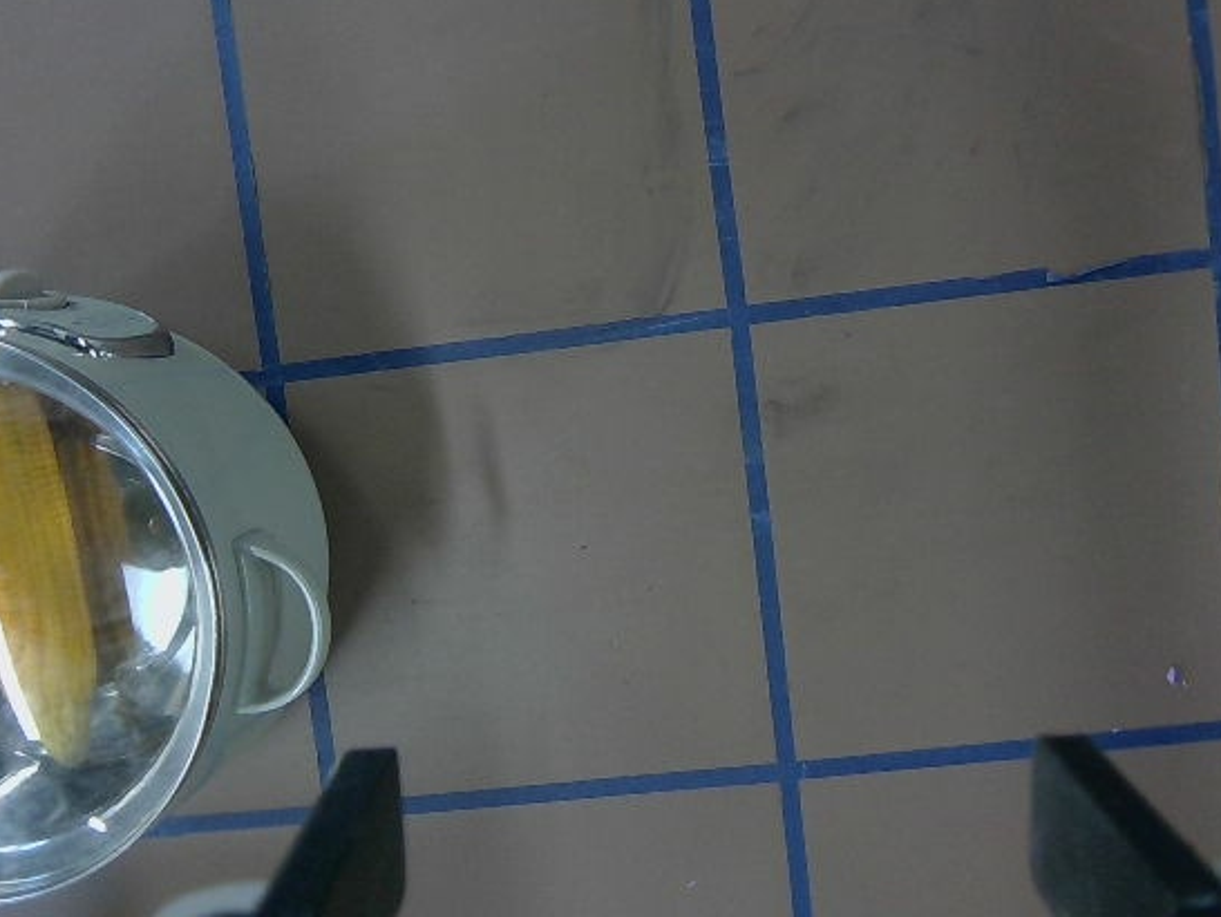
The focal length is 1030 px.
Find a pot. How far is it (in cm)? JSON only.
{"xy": [121, 542], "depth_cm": 47.6}
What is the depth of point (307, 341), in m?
0.538
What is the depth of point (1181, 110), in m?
0.503
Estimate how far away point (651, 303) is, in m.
0.526
